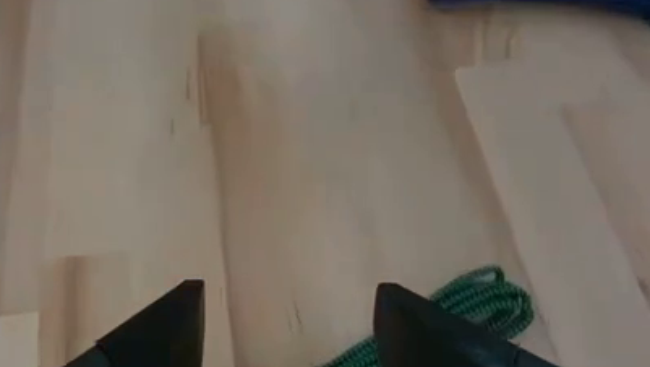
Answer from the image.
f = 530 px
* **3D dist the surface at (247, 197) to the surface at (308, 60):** 3.8 inches
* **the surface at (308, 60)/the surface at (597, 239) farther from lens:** The surface at (308, 60)
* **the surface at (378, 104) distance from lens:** 11.8 inches
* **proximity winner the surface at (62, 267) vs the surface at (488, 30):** The surface at (62, 267)
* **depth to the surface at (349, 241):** 10.2 inches
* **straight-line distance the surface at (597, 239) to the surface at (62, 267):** 10.3 inches
